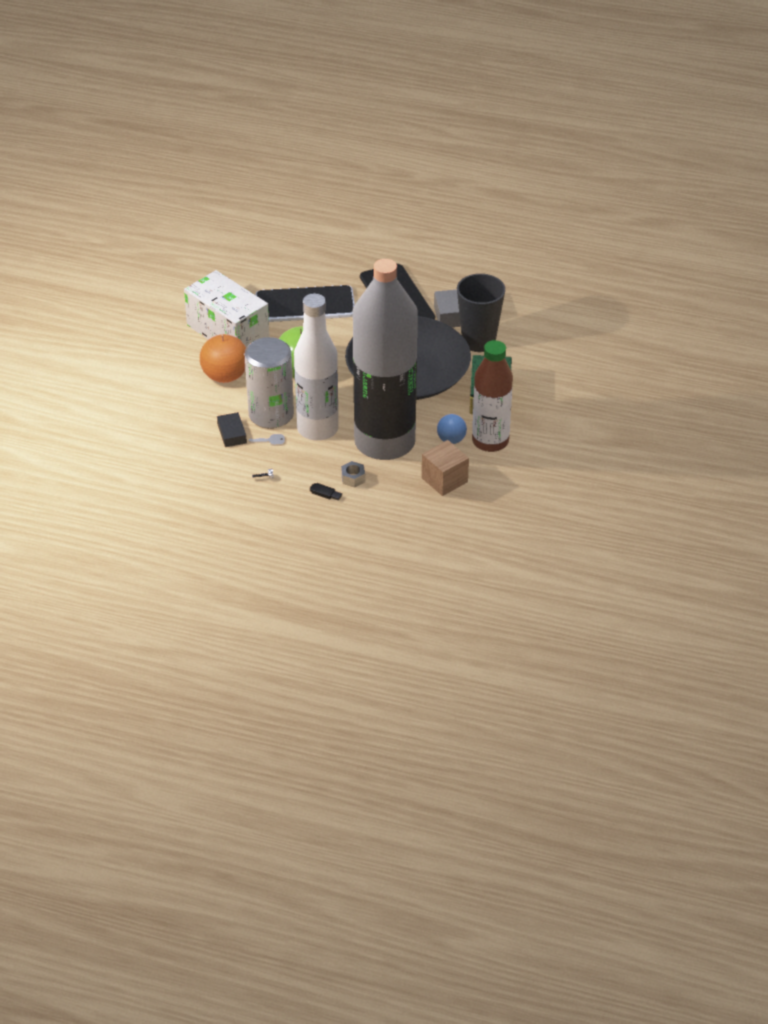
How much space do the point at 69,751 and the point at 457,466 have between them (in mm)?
677

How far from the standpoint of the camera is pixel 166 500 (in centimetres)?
278.8

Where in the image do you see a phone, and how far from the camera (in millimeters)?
(291,302), 3087 millimeters

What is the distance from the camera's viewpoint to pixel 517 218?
128.13 inches

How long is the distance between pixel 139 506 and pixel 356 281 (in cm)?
58.2

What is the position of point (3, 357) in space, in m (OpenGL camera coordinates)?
(-0.569, 0.231, -3.006)

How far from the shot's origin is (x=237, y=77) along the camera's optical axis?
11.648ft

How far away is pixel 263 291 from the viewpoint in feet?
10.19

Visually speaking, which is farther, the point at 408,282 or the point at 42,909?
the point at 408,282

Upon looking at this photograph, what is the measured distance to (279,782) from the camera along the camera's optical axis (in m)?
2.44

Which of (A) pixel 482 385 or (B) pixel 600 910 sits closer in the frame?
(B) pixel 600 910

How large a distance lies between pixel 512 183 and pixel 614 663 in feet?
3.46

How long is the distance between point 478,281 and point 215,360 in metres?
0.41

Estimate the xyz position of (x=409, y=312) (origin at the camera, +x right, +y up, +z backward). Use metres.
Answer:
(0.034, 0.267, -2.693)

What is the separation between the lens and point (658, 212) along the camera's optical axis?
3.27 metres

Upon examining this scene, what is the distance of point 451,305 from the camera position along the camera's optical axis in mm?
3048

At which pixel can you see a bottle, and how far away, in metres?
[385,367], 2.726 metres

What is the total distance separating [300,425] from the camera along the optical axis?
9.422 feet

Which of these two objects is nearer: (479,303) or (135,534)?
(135,534)
